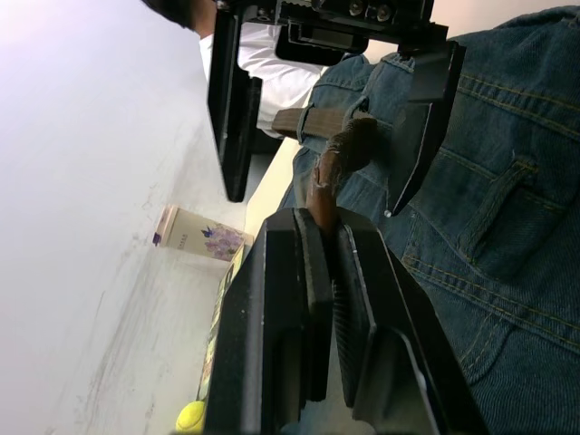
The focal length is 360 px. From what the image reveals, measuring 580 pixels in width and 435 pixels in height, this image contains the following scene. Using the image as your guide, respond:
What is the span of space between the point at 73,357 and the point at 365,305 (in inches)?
26.40

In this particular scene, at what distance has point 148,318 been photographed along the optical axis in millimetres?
654

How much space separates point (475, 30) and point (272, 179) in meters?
0.53

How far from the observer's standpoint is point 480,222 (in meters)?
0.18

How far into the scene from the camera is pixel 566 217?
155 millimetres

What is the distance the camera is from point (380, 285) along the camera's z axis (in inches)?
2.52

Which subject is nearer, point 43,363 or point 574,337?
point 574,337

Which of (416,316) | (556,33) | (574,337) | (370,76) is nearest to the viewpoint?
(416,316)

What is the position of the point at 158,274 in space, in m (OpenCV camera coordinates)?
(-0.264, 0.113, 0.711)

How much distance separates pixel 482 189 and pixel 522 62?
0.07m

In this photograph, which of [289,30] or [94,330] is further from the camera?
[94,330]

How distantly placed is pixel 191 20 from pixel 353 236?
3.059 feet

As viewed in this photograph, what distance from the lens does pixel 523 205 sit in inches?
6.58

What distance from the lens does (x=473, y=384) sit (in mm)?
161

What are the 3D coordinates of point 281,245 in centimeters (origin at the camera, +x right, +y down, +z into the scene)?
(-0.2, 0.5, 7.1)

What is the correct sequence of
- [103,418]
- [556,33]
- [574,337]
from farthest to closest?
[103,418], [556,33], [574,337]

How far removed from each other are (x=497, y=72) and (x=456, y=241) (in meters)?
0.10

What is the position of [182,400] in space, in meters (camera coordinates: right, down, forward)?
(-0.180, 0.308, 0.593)

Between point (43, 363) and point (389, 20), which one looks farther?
point (43, 363)

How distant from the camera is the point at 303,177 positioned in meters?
0.50

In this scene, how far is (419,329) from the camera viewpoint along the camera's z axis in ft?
0.20

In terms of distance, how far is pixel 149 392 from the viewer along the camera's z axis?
584 mm

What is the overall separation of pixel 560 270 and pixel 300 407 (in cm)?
14.1
